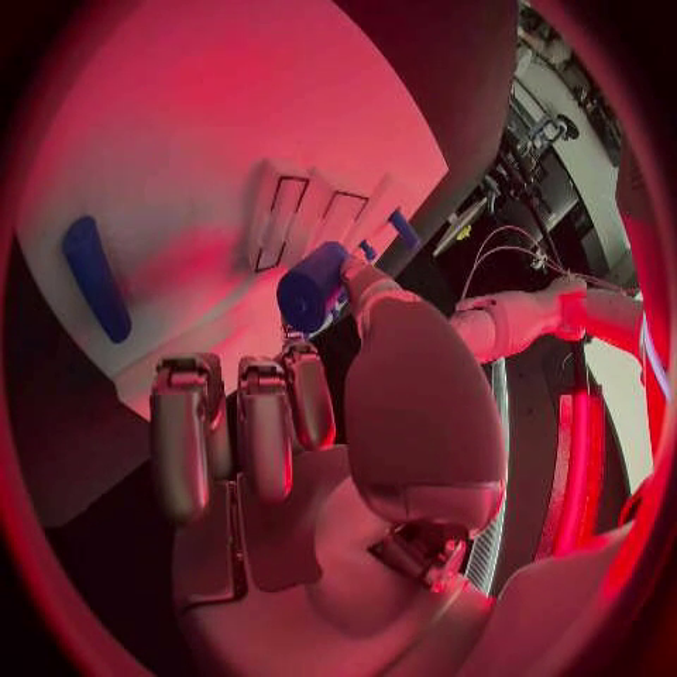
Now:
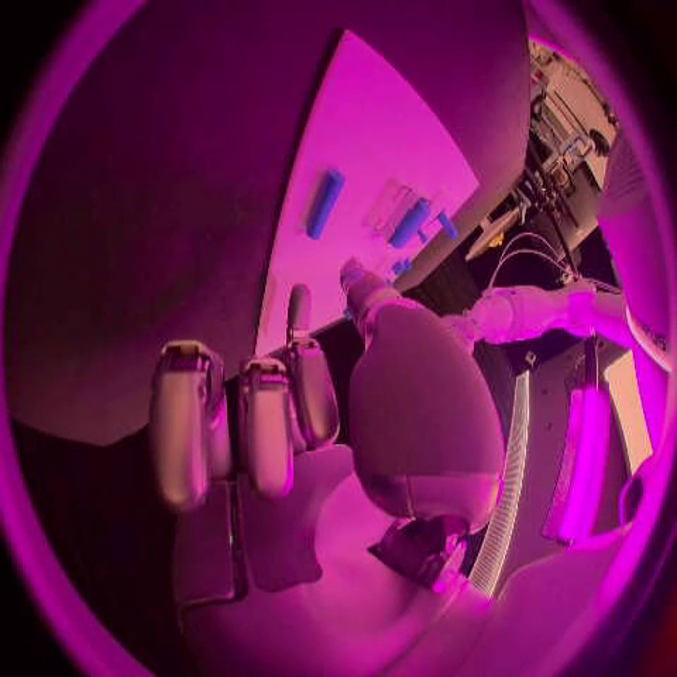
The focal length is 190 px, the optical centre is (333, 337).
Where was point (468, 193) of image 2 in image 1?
[434, 183]
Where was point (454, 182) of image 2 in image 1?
[412, 165]
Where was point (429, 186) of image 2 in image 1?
[365, 172]
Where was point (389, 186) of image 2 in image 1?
[264, 185]
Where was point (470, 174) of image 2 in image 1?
[435, 152]
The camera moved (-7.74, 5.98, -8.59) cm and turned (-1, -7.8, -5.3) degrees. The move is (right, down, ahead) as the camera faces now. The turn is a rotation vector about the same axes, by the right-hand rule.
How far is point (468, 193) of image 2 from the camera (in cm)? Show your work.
In image 1: (434, 183)
Lens distortion: too large to triangulate
Depth ≈ 28.5 cm
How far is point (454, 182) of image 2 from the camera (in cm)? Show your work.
In image 1: (412, 165)
Lens distortion: too large to triangulate
Depth ≈ 22.4 cm
